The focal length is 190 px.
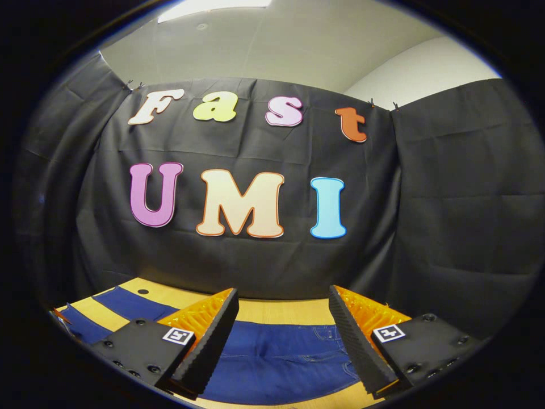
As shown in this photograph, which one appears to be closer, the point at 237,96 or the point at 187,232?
the point at 187,232

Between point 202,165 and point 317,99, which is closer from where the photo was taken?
point 202,165

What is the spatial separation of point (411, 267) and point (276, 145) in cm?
100.2

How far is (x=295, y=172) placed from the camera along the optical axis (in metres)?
0.80

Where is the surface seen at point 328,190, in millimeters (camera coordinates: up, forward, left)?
(77, 803, -260)

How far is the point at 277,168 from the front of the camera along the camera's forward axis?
2.606 feet

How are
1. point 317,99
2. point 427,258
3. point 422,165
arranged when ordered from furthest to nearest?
point 317,99 → point 422,165 → point 427,258

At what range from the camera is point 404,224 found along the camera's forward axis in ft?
2.64

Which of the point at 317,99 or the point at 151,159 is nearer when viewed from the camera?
the point at 151,159

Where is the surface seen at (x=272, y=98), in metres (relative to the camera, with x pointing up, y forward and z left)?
(0.684, 0.860, 0.010)

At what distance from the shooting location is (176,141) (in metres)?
0.73

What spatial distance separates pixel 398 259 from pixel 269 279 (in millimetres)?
719

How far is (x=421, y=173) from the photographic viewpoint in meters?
0.74

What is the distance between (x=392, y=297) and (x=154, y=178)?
1423mm

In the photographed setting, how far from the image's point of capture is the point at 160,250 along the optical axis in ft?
2.25

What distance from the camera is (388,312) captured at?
3.24 inches

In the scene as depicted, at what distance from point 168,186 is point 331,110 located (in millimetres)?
992

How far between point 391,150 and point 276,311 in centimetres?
118.8

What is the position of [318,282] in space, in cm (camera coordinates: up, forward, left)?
(-40.8, 74.5, -20.7)

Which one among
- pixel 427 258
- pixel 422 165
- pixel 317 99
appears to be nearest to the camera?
pixel 427 258

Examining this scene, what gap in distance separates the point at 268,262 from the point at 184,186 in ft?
1.71

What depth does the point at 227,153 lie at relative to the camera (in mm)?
769

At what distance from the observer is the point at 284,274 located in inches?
28.95
